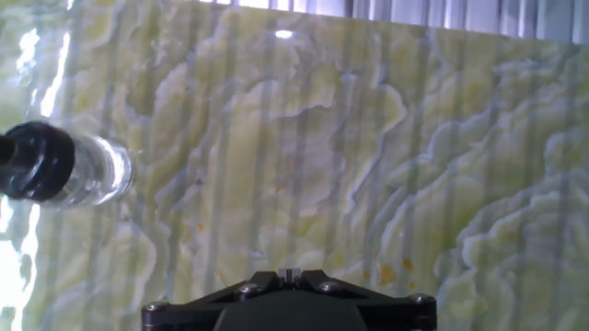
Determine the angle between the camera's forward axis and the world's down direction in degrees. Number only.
1
